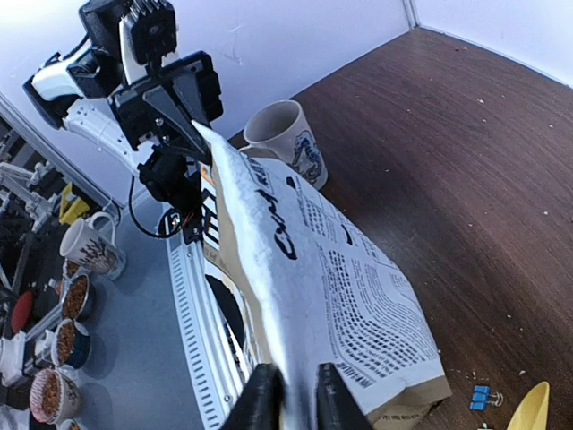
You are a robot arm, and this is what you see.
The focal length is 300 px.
[INFO] front-most of the point at (x=142, y=136), the point at (x=287, y=281): The point at (x=287, y=281).
[INFO] 3D dist the point at (x=551, y=222) to the point at (x=82, y=159): 95 centimeters.
[INFO] the point at (x=551, y=222) depth value: 29 centimeters.
[INFO] the point at (x=318, y=188) or the point at (x=82, y=159) farther away: The point at (x=82, y=159).
[INFO] the point at (x=223, y=224) distance from lens: 17 centimeters.
